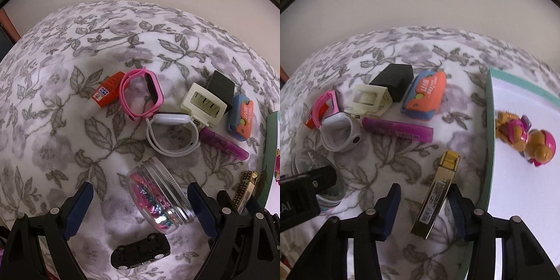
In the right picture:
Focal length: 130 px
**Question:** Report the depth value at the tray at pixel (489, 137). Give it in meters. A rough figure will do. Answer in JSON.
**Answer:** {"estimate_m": 0.12}

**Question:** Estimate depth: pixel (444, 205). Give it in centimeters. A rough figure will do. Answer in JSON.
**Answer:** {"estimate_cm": 11}

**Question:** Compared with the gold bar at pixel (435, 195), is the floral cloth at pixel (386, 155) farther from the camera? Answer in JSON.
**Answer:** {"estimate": true}

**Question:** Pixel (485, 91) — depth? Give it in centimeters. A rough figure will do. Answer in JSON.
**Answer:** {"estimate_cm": 16}

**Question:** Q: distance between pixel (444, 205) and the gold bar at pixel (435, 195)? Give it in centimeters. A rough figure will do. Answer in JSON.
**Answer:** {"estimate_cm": 2}

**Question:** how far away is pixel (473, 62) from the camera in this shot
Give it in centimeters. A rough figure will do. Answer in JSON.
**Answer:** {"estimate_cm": 19}

